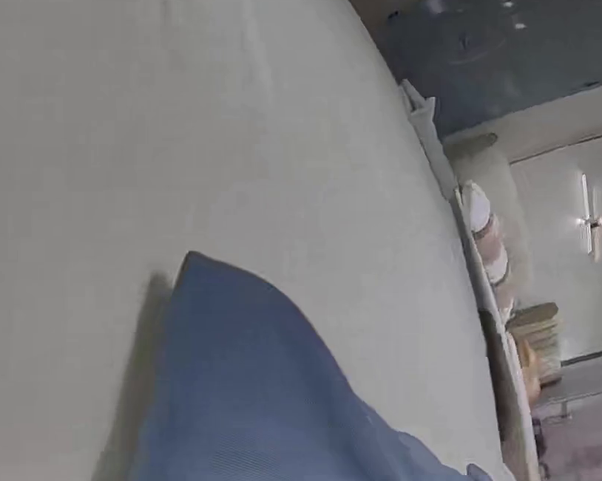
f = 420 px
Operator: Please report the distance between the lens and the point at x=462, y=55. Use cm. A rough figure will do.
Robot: 266 centimetres
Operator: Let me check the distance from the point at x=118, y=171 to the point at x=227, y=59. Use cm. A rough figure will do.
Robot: 14 centimetres
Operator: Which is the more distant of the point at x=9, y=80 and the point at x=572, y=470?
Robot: the point at x=572, y=470
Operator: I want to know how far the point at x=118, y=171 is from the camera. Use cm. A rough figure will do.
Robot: 14 centimetres
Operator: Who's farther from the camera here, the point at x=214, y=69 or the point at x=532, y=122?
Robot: the point at x=532, y=122
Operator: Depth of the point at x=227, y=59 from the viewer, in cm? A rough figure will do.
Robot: 25 centimetres
